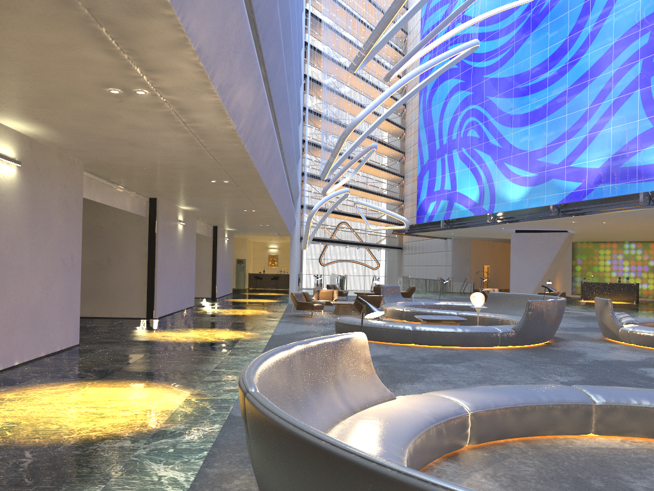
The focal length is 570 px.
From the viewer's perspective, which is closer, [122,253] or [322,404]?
[322,404]

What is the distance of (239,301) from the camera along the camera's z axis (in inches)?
984

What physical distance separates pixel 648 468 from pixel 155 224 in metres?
14.0

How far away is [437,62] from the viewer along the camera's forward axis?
1017 inches

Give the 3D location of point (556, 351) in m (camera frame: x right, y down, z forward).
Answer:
(4.52, 1.71, 11.15)

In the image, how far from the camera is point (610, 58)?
25.4m

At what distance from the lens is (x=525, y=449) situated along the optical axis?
4.96 metres

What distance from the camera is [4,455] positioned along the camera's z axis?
4.53 metres

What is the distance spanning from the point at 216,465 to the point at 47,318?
20.5 feet

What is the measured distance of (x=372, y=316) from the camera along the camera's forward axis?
16.6 ft

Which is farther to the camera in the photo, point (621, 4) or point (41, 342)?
point (621, 4)

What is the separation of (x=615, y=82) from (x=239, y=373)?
24.0 m

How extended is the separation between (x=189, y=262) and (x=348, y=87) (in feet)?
115

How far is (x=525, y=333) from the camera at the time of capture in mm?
11552

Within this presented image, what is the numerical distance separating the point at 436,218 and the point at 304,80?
15853 millimetres

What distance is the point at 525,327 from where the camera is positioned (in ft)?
37.8

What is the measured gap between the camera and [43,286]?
9175mm

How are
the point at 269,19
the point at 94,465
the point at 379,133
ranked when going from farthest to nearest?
the point at 379,133, the point at 269,19, the point at 94,465

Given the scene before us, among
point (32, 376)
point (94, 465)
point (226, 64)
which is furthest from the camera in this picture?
point (32, 376)

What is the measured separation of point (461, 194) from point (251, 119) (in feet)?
97.9

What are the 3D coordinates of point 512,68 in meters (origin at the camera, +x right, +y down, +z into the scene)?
(10.47, -11.10, 31.95)

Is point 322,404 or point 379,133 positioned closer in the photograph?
point 322,404

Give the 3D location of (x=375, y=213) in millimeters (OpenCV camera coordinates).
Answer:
(4817, -5087, 55812)
